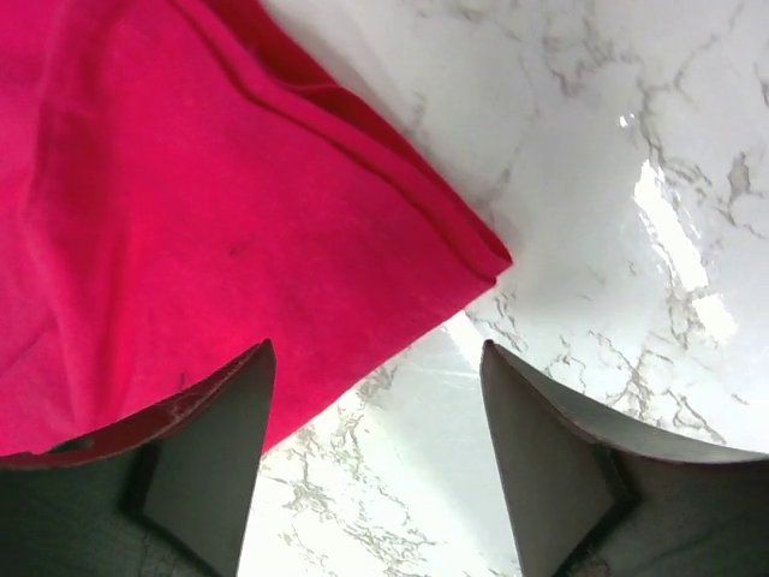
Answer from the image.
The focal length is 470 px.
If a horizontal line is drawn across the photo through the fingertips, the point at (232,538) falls below it.
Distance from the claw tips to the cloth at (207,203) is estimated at 0.09 meters.
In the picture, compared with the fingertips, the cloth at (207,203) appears higher.
